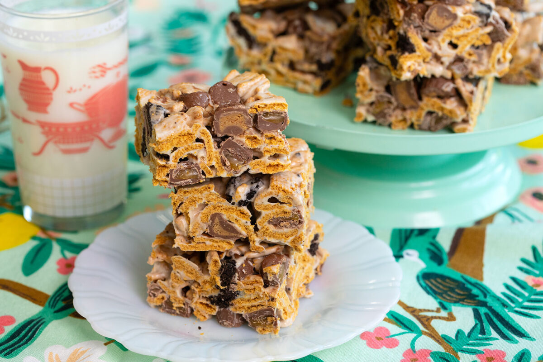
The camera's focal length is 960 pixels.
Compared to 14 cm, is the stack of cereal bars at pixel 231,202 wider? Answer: Nope.
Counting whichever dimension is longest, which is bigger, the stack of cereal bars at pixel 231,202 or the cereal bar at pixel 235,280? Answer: The stack of cereal bars.
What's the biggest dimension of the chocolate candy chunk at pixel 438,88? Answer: Around 2.0 cm.
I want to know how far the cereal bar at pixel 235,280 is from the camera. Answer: Around 48.9 cm.
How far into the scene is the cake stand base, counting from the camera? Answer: Around 60.7 cm.
